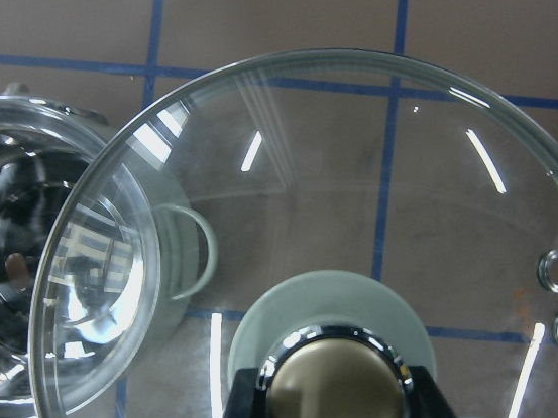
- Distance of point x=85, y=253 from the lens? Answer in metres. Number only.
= 0.212
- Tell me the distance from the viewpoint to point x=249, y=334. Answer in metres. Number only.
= 0.159
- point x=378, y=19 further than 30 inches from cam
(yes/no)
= no
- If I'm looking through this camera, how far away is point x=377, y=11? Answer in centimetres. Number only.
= 45.7
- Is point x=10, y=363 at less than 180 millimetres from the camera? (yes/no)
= no
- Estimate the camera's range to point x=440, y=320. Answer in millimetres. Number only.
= 468
